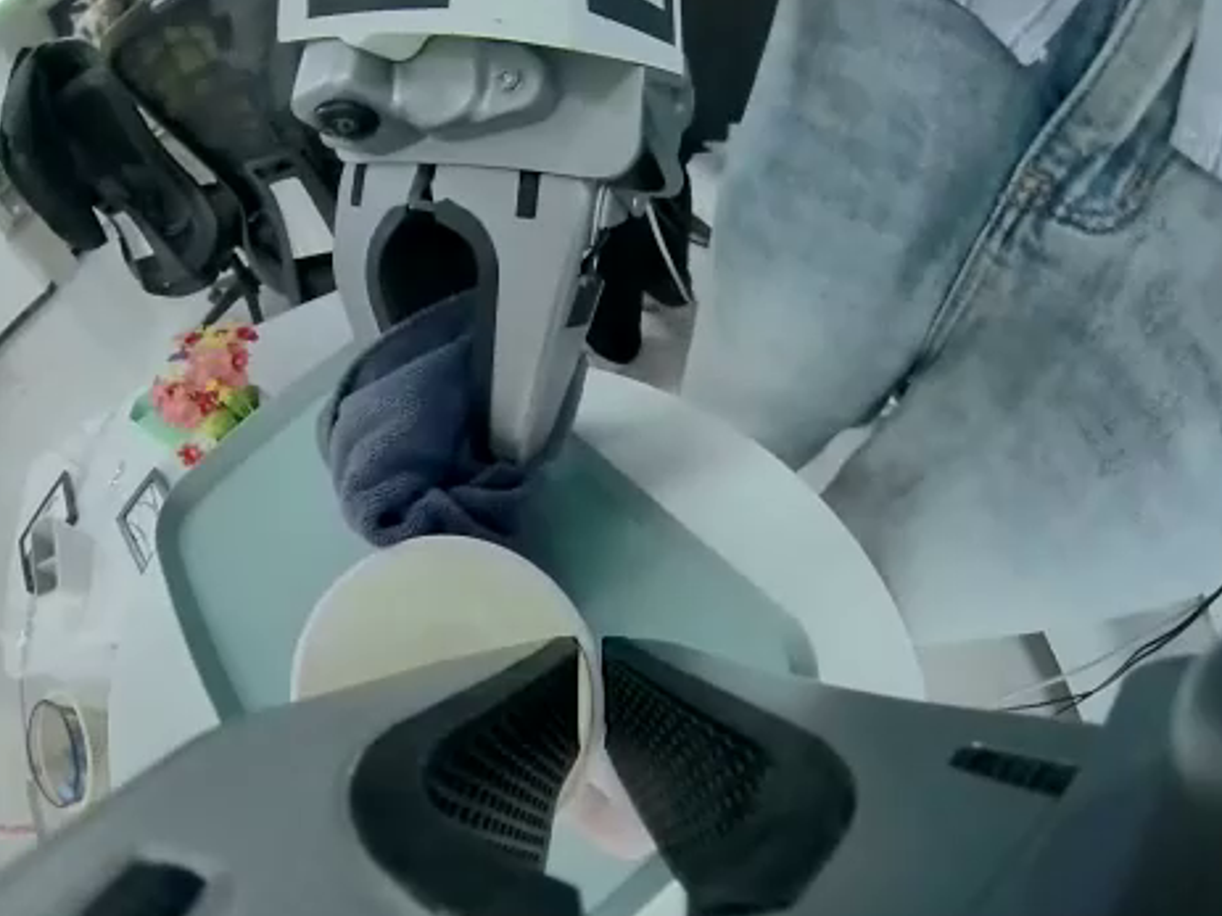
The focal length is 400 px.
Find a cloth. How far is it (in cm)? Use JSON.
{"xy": [407, 465], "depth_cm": 10.9}
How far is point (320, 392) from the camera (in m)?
0.239
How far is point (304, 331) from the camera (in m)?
0.566
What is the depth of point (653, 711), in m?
0.083
